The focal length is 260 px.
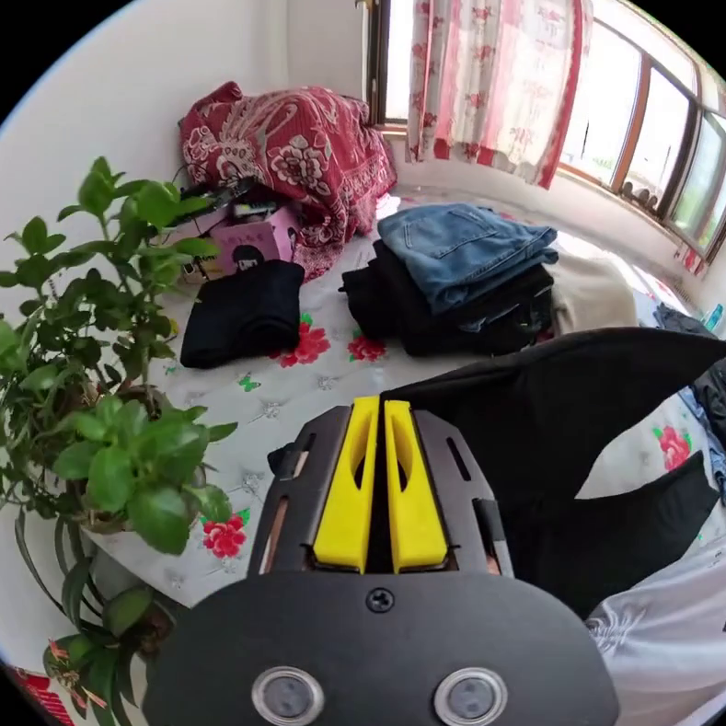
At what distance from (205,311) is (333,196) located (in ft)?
1.51

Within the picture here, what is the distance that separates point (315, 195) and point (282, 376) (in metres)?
0.53

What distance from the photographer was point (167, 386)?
0.52 metres

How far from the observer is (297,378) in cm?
50.5

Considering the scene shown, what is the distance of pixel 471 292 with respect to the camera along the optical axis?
0.43m

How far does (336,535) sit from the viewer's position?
0.06 m

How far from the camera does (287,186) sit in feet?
2.00

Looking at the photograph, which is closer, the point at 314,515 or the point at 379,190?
the point at 314,515

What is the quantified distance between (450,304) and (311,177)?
54.2 cm

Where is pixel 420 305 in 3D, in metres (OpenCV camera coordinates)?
(0.099, -0.103, 0.448)

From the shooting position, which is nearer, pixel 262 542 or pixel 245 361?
pixel 262 542

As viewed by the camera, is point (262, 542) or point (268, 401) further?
point (268, 401)

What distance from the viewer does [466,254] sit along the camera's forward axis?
405mm

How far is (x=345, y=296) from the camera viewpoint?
0.67 meters

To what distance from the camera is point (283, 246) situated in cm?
65.9

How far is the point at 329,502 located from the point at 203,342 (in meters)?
0.57

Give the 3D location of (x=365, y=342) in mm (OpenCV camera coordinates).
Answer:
(5, -44, 561)

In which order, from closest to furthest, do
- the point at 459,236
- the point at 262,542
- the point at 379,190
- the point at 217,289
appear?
the point at 262,542 < the point at 459,236 < the point at 217,289 < the point at 379,190

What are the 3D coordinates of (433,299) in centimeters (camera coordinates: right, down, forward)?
(11.3, -10.6, 40.8)

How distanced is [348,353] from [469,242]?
12.61 inches

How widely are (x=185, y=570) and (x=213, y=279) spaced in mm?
715

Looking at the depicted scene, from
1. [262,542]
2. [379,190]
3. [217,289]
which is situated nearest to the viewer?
[262,542]

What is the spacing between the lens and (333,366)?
0.52 metres
